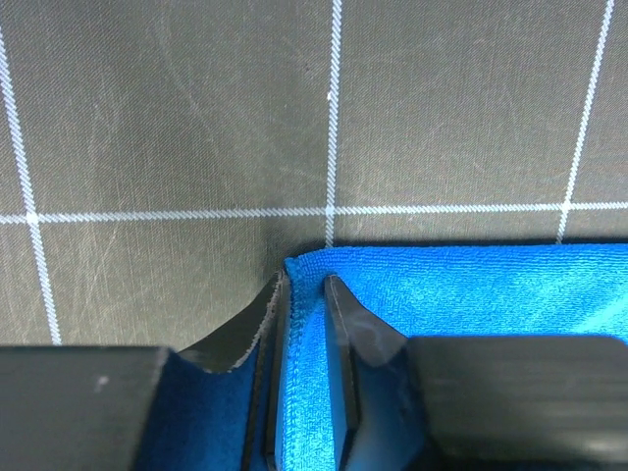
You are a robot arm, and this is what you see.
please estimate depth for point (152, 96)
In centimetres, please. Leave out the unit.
12.8
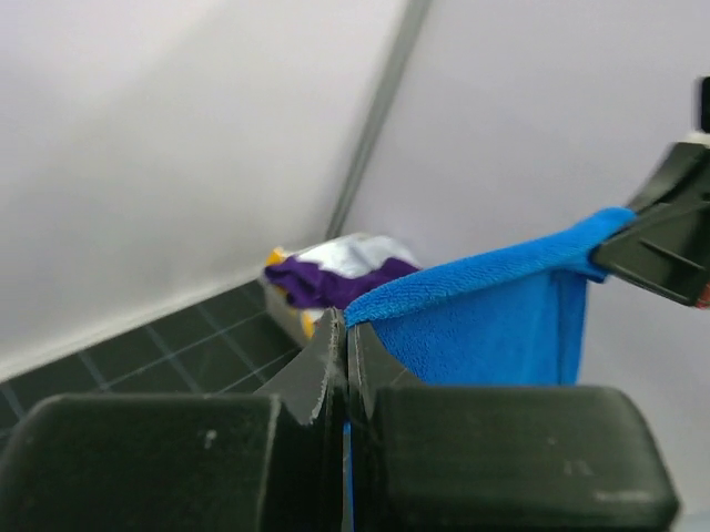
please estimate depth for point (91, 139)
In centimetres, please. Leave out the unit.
53.7
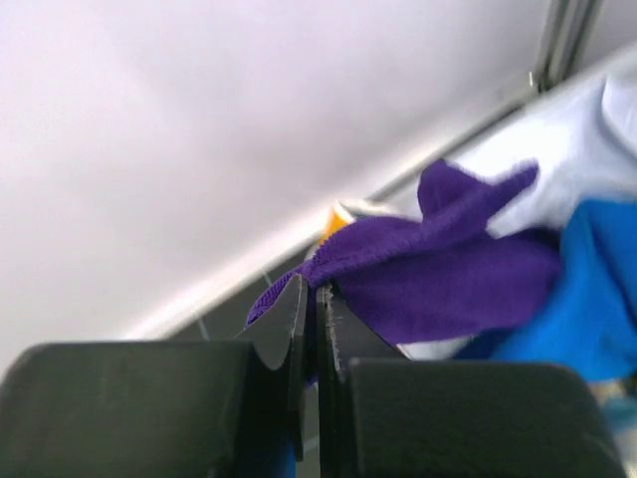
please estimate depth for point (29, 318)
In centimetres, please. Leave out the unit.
37.6
